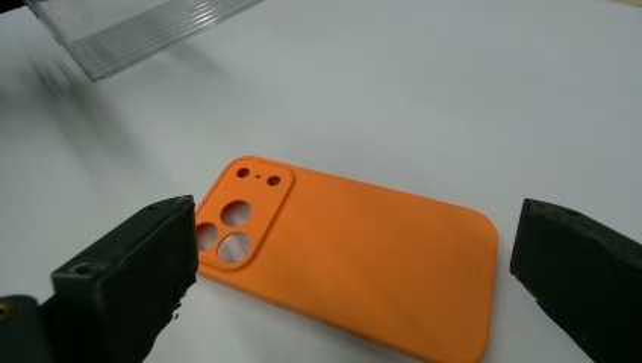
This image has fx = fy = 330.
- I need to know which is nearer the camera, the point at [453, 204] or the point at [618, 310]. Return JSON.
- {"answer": "point at [618, 310]"}
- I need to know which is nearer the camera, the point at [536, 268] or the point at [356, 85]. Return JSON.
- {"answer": "point at [536, 268]"}
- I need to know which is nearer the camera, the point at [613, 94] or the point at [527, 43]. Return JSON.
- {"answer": "point at [613, 94]"}
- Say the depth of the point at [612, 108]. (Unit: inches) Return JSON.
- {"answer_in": 8.2}
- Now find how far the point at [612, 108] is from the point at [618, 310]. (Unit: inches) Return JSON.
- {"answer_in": 8.1}
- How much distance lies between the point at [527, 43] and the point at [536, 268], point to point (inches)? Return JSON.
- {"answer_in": 9.8}
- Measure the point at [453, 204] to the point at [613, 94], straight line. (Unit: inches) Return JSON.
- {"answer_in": 6.0}
